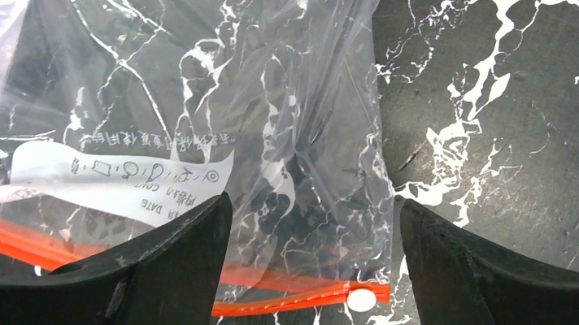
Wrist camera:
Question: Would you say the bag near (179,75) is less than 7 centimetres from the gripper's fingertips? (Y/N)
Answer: N

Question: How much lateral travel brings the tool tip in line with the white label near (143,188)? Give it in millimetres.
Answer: left 102

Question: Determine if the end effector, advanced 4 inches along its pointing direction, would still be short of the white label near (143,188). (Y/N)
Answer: N

